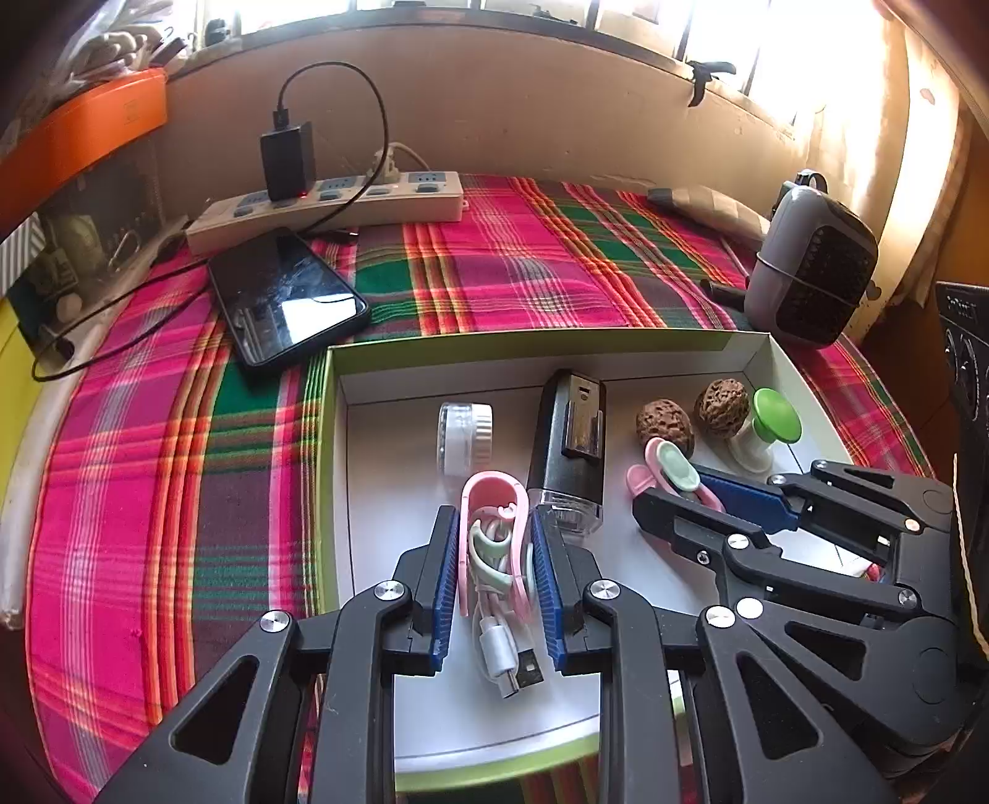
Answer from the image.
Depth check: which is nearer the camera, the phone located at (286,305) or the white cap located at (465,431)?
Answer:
the white cap
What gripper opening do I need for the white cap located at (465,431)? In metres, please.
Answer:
roughly 0.019 metres
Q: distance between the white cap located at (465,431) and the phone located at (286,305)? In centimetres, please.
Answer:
roughly 14.2 centimetres
